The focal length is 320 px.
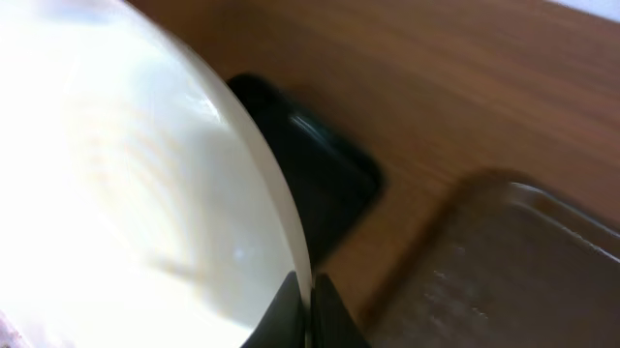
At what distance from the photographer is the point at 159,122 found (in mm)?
106

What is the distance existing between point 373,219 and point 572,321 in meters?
0.165

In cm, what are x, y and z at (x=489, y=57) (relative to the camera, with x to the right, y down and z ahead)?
(19.0, -12.0, 32.5)

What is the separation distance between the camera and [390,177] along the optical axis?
11.69 inches

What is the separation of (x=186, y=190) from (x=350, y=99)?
0.829ft

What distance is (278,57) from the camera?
36.8 cm

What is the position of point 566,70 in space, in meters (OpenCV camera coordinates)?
(0.256, -0.102, 0.307)

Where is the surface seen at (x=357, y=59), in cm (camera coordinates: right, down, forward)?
(5.7, -12.7, 35.0)

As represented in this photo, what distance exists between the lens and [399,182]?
0.965ft

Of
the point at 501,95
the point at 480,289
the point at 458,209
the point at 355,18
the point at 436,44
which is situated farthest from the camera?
the point at 355,18

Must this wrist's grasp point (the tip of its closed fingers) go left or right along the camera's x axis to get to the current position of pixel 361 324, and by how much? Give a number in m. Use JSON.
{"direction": "right", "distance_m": 0.045}

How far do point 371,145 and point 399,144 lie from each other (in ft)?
0.089

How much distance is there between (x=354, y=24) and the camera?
0.367m

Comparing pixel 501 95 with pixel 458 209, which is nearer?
pixel 458 209

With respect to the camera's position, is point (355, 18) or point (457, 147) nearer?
point (457, 147)

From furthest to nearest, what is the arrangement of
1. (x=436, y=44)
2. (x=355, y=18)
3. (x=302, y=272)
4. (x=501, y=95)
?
1. (x=355, y=18)
2. (x=436, y=44)
3. (x=501, y=95)
4. (x=302, y=272)

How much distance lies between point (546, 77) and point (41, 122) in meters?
0.395

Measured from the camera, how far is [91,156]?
0.398 ft

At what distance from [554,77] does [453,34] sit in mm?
107

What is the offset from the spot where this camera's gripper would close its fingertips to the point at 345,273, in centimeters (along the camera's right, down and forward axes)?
(3.3, 5.3, 17.9)

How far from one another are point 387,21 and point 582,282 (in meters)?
0.311

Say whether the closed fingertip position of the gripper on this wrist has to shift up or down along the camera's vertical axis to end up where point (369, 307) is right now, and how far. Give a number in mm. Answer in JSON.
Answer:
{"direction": "down", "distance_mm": 78}

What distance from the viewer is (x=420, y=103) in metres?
0.319

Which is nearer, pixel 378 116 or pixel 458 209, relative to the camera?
pixel 458 209

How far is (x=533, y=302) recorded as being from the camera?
244mm

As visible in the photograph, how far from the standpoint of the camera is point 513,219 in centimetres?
26.7

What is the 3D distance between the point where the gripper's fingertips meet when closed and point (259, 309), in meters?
0.024
